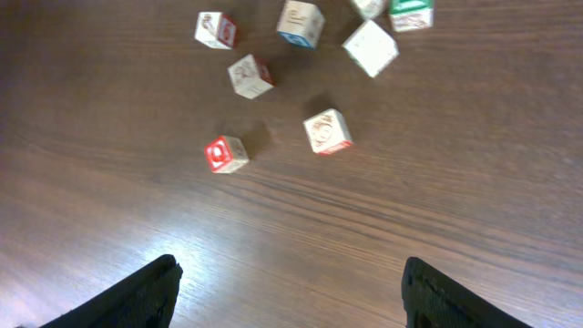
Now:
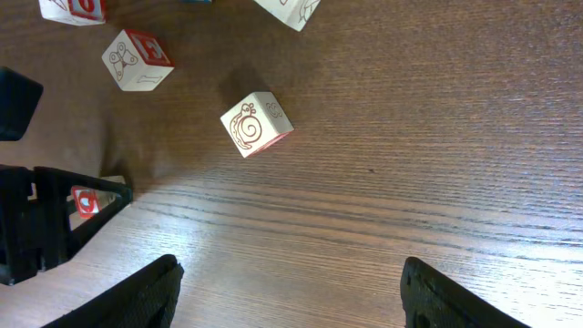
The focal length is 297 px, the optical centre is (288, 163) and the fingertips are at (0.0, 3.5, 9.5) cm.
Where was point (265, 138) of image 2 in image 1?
[333, 142]
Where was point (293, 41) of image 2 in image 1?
[365, 83]
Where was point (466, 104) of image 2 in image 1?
[483, 145]
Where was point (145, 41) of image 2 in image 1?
[261, 64]
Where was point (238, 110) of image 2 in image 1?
[318, 118]
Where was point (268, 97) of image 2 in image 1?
[340, 115]
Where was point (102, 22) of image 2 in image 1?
[230, 48]
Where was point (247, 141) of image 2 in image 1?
[320, 141]
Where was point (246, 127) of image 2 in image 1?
[321, 131]
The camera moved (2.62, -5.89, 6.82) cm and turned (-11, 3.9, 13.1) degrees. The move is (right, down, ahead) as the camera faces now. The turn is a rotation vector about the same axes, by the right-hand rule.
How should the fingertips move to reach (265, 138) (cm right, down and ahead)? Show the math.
Match in image 1: (333, 142)
Lens distortion: small
Without the rotation = (333, 142) rotated by (11, -3.9, -13.1) degrees = (301, 76)
Parallax in y = 76 - 138 = -62 px
Pixels from centre = 76 - 163 = -87 px
Depth = (focal length · move down - pixels from centre · move ahead) / parallax = (297 · (-5.89) - (-87) · 6.82) / (-62) = (-1749.33 - (-593.34)) / (-62) = -1155.99 / (-62) = 18.6 cm
Right of the camera = (x - centre x) · depth / focal length = (265 - 288) · 18.6 / 297 = -1.4 cm
Down from the camera = (y - centre y) · depth / focal length = (138 - 163) · 18.6 / 297 = -1.6 cm
From the fingertips = (right, down, depth) - fingertips = (-1.4, -1.6, 18.6) - (0.0, 3.5, 9.5) = (-1.4, -5.1, 9.1) cm
Between the fingers? no
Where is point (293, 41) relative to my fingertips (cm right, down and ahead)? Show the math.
Match in image 1: (365, 83)
Lens distortion: small
Without the rotation = (365, 83) rotated by (11, -3.9, -13.1) degrees = (321, 5)
Parallax in y = 5 - 41 = -36 px
Pixels from centre = 5 - 163 = -158 px
Depth = (focal length · move down - pixels from centre · move ahead) / parallax = (297 · (-5.89) - (-158) · 6.82) / (-36) = (-1749.33 - (-1077.56)) / (-36) = -671.77 / (-36) = 18.7 cm
Right of the camera = (x - centre x) · depth / focal length = (293 - 288) · 18.7 / 297 = 0.3 cm
Down from the camera = (y - centre y) · depth / focal length = (41 - 163) · 18.7 / 297 = -7.7 cm
From the fingertips = (right, down, depth) - fingertips = (0.3, -7.7, 18.7) - (0.0, 3.5, 9.5) = (0.3, -11.2, 9.2) cm
Between the fingers? no
